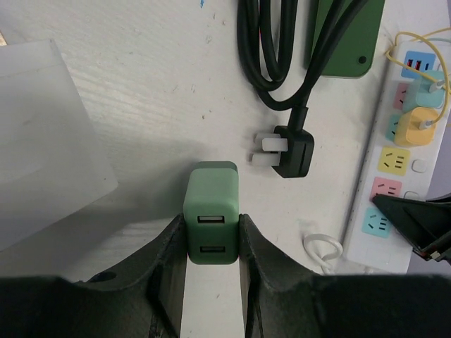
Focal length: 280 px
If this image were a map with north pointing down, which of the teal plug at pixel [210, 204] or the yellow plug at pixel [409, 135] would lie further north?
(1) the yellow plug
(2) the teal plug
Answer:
(2)
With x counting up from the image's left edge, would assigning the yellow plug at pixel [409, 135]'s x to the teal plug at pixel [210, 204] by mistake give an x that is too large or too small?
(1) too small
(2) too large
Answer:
(2)
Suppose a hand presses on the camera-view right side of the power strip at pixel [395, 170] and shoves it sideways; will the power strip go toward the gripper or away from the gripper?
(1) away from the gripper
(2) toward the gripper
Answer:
(2)
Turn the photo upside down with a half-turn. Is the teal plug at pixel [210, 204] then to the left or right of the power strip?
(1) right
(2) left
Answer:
(1)
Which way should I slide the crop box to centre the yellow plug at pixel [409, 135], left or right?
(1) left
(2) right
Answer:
(2)
